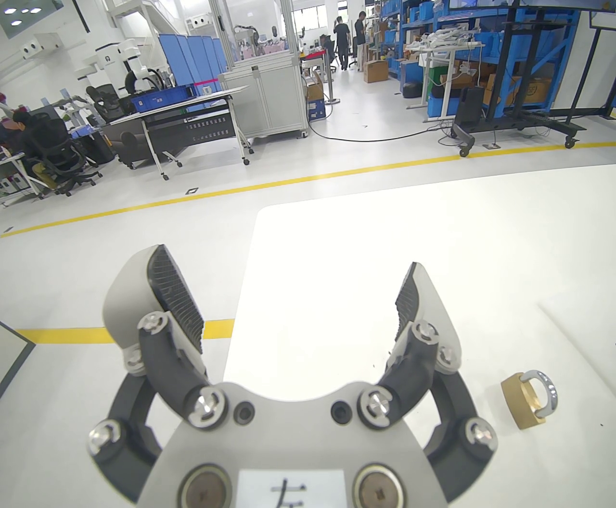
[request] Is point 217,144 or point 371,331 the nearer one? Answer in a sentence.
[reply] Point 217,144 and point 371,331 differ in depth, and the closer of them is point 371,331.
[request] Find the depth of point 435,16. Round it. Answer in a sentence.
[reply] Point 435,16 is at a depth of 3.1 metres.
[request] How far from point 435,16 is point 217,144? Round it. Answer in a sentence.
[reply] Between point 217,144 and point 435,16, the distance is 3.8 metres.
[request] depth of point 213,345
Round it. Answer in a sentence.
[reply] The z-distance from the camera to point 213,345 is 1.1 metres.
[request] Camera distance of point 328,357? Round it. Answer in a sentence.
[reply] Measured from the camera, point 328,357 is 0.3 metres away.
